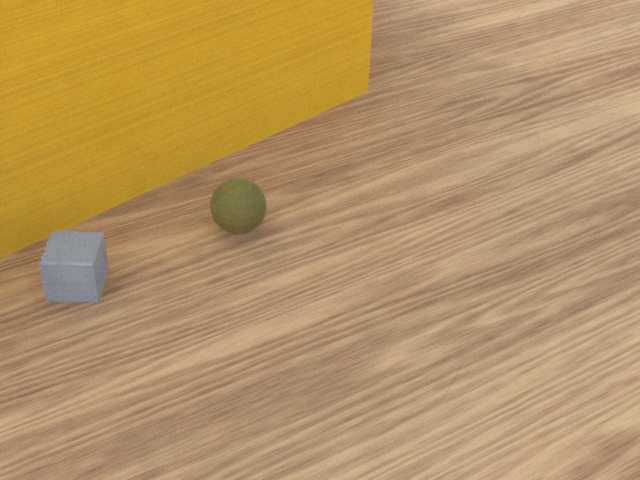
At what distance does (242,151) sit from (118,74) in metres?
0.144

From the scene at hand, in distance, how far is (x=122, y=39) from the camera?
62.2 cm

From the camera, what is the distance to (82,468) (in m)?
0.497

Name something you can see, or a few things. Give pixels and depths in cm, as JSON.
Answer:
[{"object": "ball", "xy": [238, 206], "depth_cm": 63.6}]

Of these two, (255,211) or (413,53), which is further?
(413,53)

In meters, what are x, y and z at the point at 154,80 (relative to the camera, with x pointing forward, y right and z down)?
(0.657, -0.116, -0.112)

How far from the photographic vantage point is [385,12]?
3.174 ft

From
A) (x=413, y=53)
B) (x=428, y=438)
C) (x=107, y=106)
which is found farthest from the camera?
(x=413, y=53)

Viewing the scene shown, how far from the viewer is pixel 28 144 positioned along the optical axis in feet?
1.997

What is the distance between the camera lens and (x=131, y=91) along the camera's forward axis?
2.124 feet

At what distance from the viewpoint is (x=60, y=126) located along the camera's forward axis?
0.620m

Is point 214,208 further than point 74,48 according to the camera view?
Yes

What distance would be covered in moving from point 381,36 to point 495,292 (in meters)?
0.389

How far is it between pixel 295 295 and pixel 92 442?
0.166 meters

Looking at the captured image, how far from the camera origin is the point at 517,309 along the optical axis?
1.985 ft

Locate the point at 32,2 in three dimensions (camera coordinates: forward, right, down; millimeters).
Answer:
(564, -174, -143)

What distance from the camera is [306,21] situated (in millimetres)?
736

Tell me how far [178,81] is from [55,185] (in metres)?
0.115
